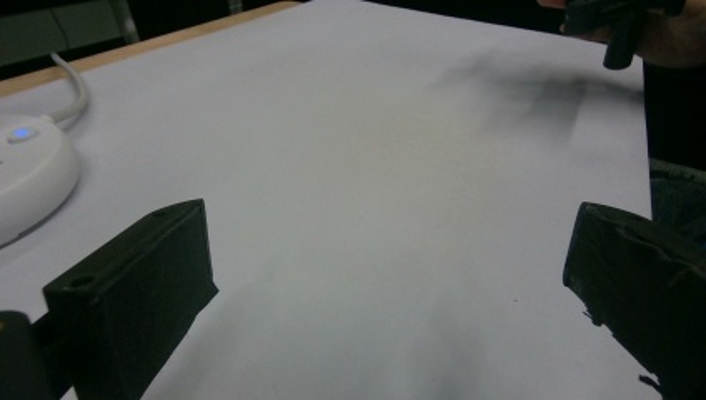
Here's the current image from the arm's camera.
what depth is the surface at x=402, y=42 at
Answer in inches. 18.5
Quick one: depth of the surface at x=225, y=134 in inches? 11.3
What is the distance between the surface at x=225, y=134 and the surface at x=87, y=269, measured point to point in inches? 9.5
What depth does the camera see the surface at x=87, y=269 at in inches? 2.4
